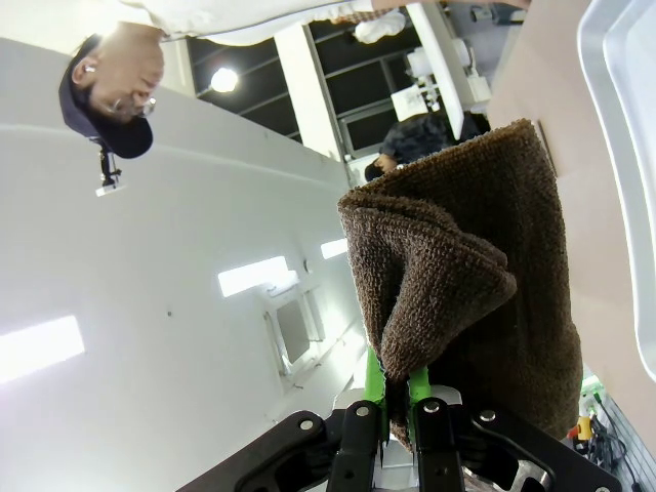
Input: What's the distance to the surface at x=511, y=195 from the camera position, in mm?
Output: Somewhere near 114 mm.
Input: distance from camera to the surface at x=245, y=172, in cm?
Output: Estimated at 314.3 cm.
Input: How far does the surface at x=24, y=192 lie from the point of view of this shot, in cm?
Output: Its depth is about 127.1 cm.
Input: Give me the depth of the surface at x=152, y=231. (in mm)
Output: Estimated at 1989 mm.
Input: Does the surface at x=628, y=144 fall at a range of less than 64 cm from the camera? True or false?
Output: True.
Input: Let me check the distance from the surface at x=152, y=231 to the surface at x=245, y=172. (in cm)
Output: I'd say 133.0 cm.
